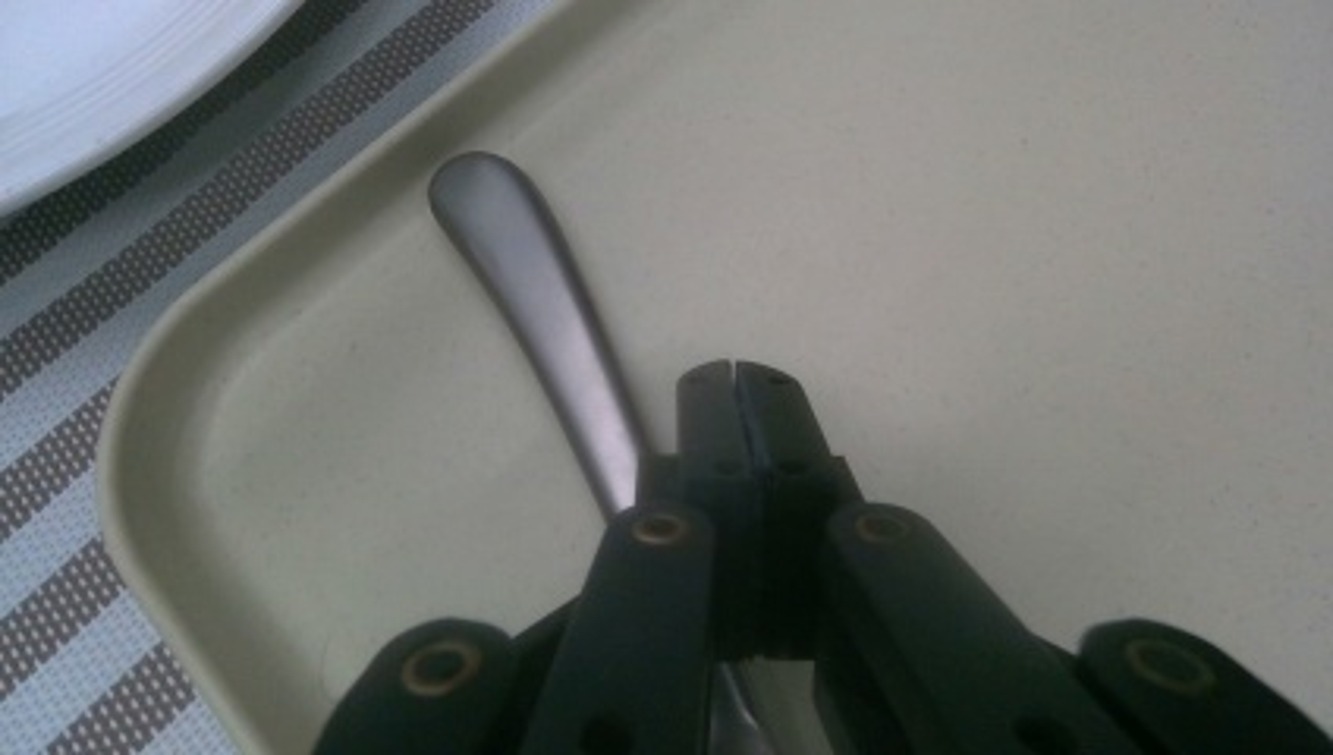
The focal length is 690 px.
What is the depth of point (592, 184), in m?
0.130
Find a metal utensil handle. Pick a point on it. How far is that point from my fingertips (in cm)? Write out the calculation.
Where the fingertips would meet: pixel (724, 423), depth ≈ 11.4 cm
Metal utensil handle: pixel (536, 297), depth ≈ 12.1 cm
Ahead = object depth - fingertip depth = 12.1 - 11.4 = 0.7 cm
Right of the fingertips ≈ -3.3 cm
Down from the fingertips ≈ -2.2 cm
Distance = √(ahead² + right² + down²) = √(0.7² + (-3.3)² + (-2.2)²) = 4.0 cm
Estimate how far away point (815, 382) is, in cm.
11.9
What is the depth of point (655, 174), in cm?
13.1
